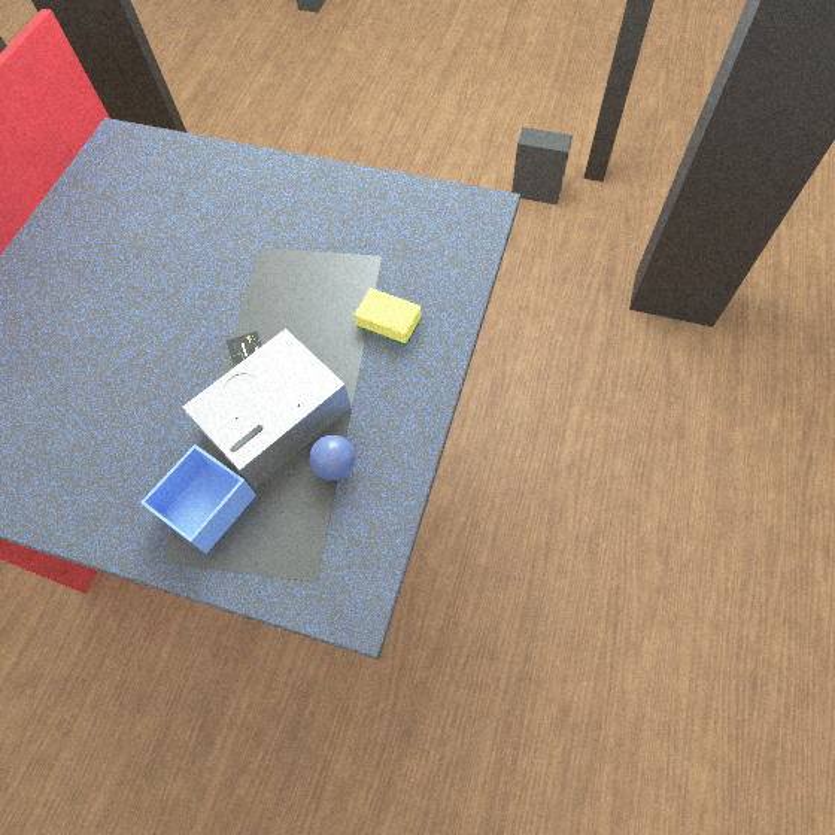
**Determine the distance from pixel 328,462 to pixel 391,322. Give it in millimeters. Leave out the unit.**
270

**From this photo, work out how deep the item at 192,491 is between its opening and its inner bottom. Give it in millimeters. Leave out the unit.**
59

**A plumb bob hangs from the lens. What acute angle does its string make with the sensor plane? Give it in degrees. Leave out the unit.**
63

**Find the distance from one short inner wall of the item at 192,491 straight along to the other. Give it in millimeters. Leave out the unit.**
100

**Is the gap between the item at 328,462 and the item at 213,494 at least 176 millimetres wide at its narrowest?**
no

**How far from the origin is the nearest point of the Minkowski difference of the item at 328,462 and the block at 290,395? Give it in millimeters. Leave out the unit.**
26

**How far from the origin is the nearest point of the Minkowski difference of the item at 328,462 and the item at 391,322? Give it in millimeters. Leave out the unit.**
206

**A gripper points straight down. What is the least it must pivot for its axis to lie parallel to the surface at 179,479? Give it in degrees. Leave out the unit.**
1

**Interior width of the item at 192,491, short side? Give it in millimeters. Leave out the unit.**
90

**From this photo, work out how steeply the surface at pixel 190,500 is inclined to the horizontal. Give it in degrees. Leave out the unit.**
1

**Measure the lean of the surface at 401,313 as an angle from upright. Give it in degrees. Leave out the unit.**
90

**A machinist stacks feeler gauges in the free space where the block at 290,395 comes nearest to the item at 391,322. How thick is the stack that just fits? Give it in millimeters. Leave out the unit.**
108

